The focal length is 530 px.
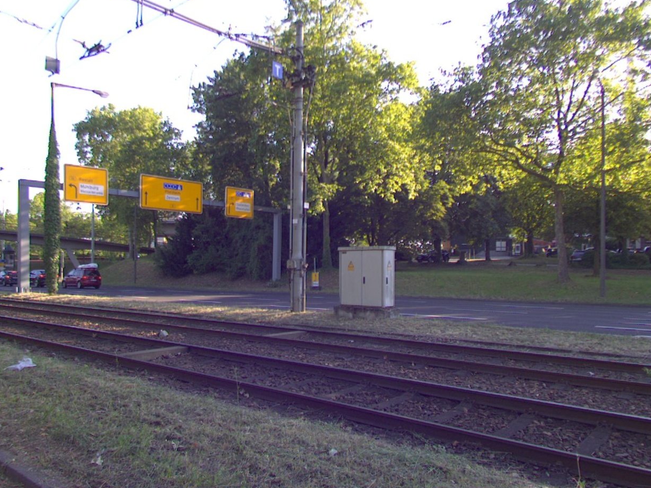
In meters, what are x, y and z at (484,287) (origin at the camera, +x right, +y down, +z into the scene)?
(9.15, 2.46, 31.32)

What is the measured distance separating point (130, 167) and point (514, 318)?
4546 cm

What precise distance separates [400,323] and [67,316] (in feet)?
34.4

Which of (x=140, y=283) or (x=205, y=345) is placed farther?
(x=140, y=283)

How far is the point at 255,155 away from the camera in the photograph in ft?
138

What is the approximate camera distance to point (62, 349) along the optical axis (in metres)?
9.17

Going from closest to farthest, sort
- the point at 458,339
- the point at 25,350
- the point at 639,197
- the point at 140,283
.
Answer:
the point at 25,350 → the point at 458,339 → the point at 639,197 → the point at 140,283

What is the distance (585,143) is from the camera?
88.1 ft

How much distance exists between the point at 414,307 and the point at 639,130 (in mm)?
13303

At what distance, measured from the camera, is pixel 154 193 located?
31815mm

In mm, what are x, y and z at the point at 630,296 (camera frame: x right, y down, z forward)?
(14332, 2421, 26051)

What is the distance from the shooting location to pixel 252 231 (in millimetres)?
45791

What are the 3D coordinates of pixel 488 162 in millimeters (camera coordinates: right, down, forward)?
(9819, -4798, 33008)

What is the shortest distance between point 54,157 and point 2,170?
2.60 m

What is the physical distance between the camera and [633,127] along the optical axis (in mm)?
25866

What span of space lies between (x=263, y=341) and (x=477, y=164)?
2495 cm

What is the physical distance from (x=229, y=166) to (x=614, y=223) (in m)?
29.9

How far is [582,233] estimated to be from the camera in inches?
1467

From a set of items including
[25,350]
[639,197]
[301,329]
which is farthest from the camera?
[639,197]

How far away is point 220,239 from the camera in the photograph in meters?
48.3

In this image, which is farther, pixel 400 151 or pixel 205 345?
pixel 400 151

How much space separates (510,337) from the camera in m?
10.5

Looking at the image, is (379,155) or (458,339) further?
(379,155)
